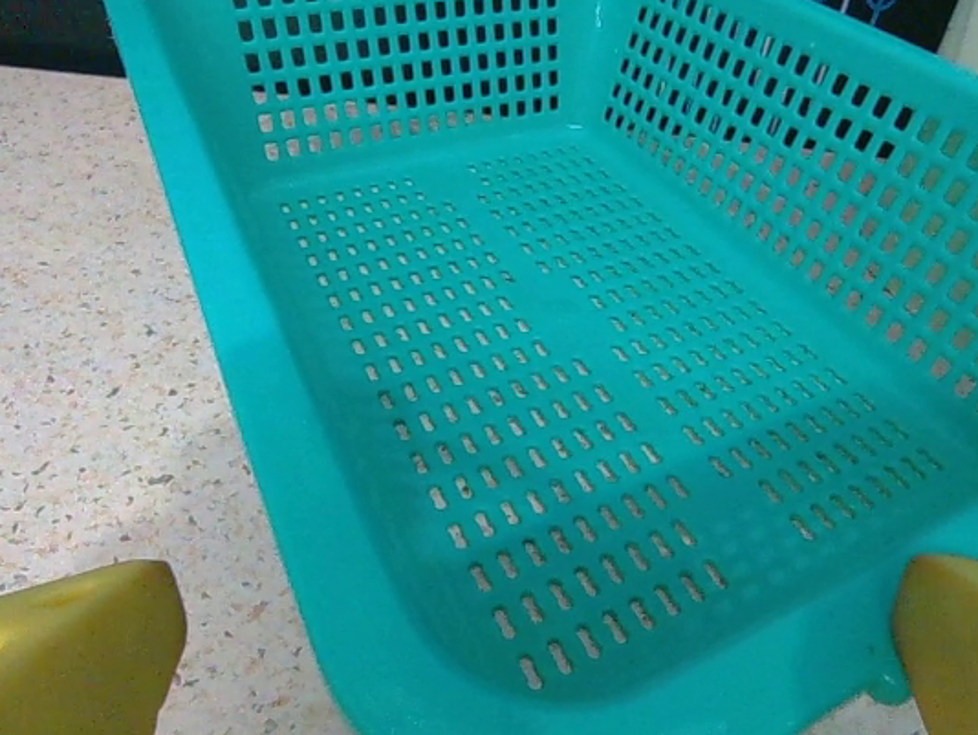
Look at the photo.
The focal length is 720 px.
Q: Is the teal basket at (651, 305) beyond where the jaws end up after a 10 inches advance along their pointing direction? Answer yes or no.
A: no
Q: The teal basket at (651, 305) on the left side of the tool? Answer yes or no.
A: no
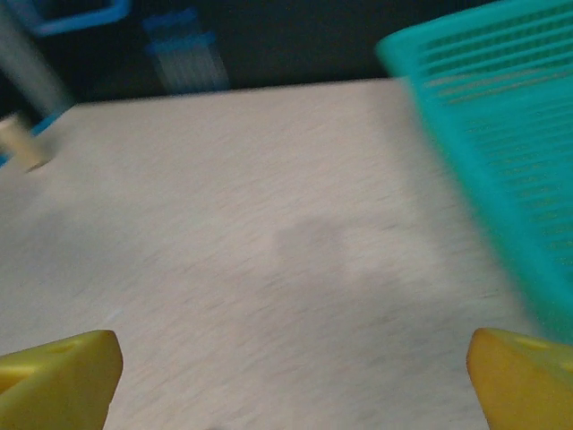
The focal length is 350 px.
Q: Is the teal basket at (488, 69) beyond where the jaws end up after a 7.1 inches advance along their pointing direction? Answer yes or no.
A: yes
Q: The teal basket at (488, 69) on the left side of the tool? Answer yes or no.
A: no
